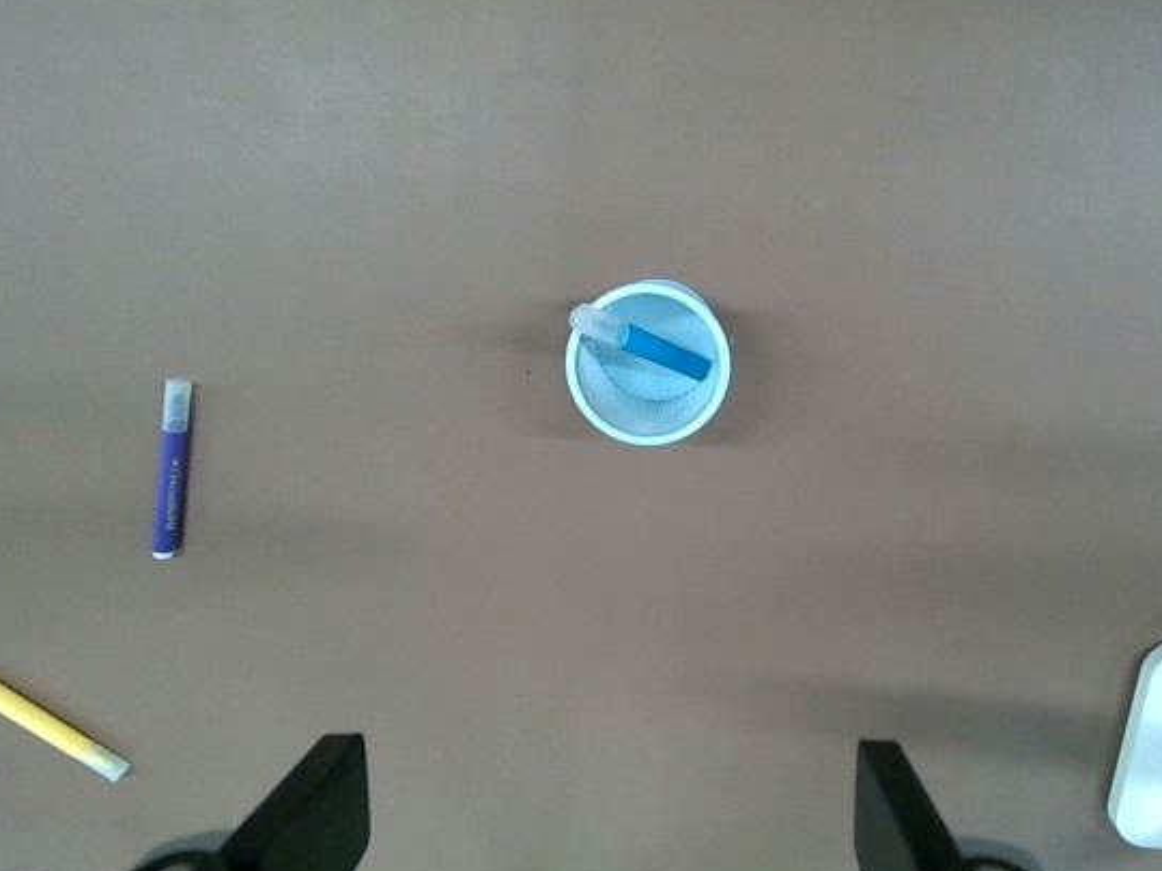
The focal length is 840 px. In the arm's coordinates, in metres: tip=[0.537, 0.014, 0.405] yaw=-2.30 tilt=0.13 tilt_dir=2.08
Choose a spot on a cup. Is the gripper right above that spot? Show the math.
Cup: pixel (653, 401)
Going straight down, the gripper lands at: (673, 430)
Error right in the image: about -0.015 m
Error up in the image: about 0.004 m
Image right, in the arm's axes = (cos(yaw), sin(yaw)) = (cos(-2.30), sin(-2.30)) = (-0.666, -0.746)
Image up, in the arm's axes = (-sin(yaw), cos(yaw)) = (0.746, -0.666)
Move = error right * image right + error up * image up = -0.015 * (-0.666, -0.746) + 0.004 * (0.746, -0.666) = (0.013, 0.009) m
Target = tip + move = (0.537, 0.014) + (0.013, 0.009) = (0.550, 0.023) m
Length of the move = sqrt(0.013^2 + 0.009^2) = 0.016 m
Lined up (within 0.02 m)? 0.016 < 0.02, so yes
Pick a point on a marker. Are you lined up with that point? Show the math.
Marker: pixel (648, 345)
Going straight down, the gripper lands at: (673, 430)
Error right in the image: about -0.014 m
Error up in the image: about 0.046 m
Image right, in the arm's axes = (cos(yaw), sin(yaw)) = (cos(-2.30), sin(-2.30)) = (-0.666, -0.746)
Image up, in the arm's axes = (-sin(yaw), cos(yaw)) = (0.746, -0.666)
Move = error right * image right + error up * image up = -0.014 * (-0.666, -0.746) + 0.046 * (0.746, -0.666) = (0.044, -0.020) m
Target = tip + move = (0.537, 0.014) + (0.044, -0.020) = (0.581, -0.006) m
Length of the move = sqrt(0.044^2 + (-0.020)^2) = 0.048 m
Lined up (within 0.02 m)? 0.048 >= 0.02, so no
